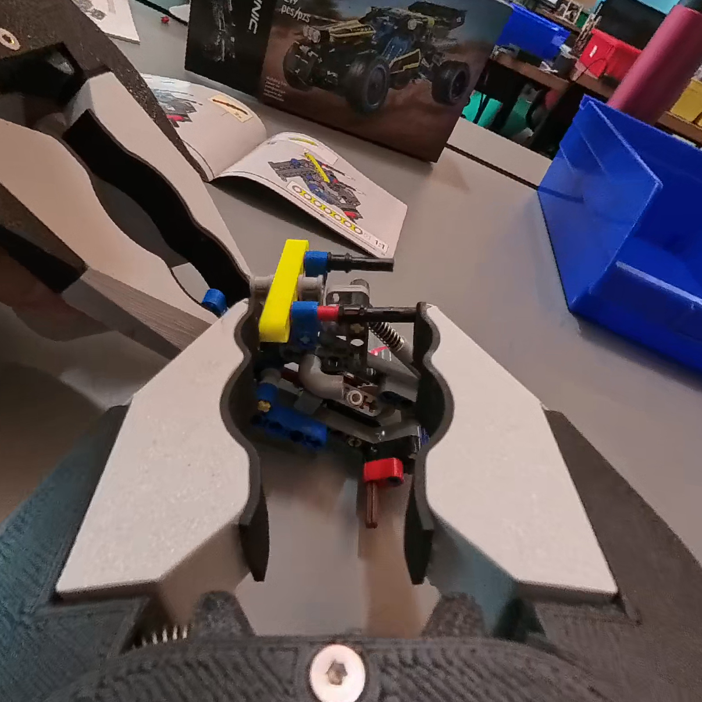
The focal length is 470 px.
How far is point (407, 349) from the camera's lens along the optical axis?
6.65 inches

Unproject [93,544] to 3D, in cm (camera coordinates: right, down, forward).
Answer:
(-3.7, 2.8, 6.5)

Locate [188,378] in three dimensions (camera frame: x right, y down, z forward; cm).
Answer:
(-3.4, 0.6, 9.8)

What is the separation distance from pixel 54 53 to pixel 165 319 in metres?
0.09

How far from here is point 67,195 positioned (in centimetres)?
12.3

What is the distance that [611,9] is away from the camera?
2.30m

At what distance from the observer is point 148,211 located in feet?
0.54

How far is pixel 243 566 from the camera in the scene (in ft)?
0.25

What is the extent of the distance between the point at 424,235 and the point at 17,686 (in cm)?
35.4

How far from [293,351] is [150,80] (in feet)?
1.05

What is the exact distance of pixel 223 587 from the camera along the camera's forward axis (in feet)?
0.23

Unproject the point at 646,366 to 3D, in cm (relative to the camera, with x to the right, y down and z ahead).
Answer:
(21.3, 1.2, 34.7)

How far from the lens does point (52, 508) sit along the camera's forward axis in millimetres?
70

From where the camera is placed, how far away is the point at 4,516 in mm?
133

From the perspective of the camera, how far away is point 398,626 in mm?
154
